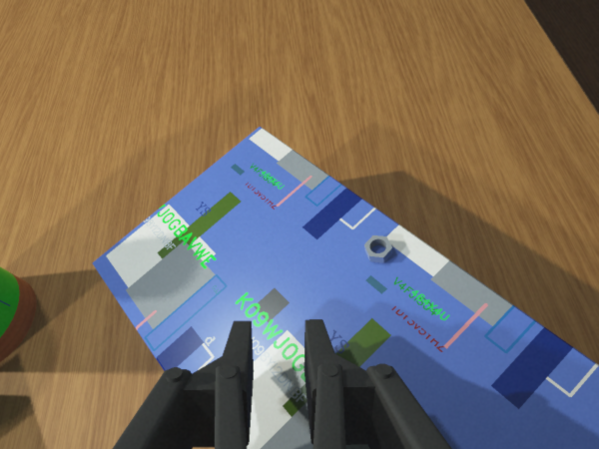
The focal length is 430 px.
For the fingers to line up with the box at pixel (393, 312), the hand should shift 4.3 cm to the right.
Distance from the claw tips to the nut is estimated at 5.9 cm.
Depth-wise, along the approach, the box at pixel (393, 312) lies in front of the fingers by 1.2 cm.
The axial distance from the jaws to point (287, 194) is 7.1 cm.
Projected onto the approach axis, the distance from the fingertips to point (184, 84) comes to 26.5 cm.
